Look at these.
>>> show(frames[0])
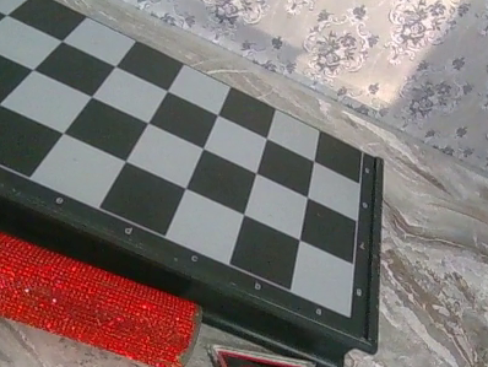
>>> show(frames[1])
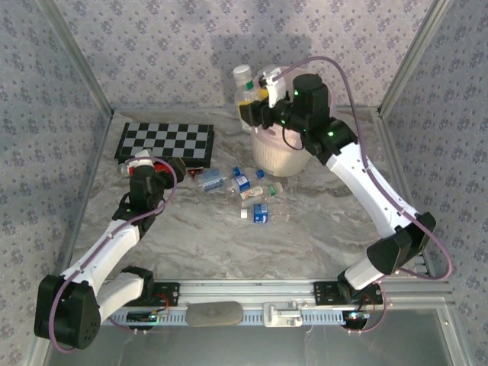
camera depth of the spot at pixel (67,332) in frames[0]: 233 mm.
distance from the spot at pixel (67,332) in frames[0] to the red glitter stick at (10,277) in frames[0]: 38 mm.
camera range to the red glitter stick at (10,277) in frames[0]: 224 mm.
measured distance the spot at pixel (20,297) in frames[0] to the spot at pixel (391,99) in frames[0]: 433 mm.
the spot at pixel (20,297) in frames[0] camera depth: 225 mm.
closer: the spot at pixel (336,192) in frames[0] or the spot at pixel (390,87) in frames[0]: The spot at pixel (336,192) in frames[0].
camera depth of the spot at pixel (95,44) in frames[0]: 354 mm.
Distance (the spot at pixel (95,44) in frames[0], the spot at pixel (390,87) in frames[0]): 314 mm.
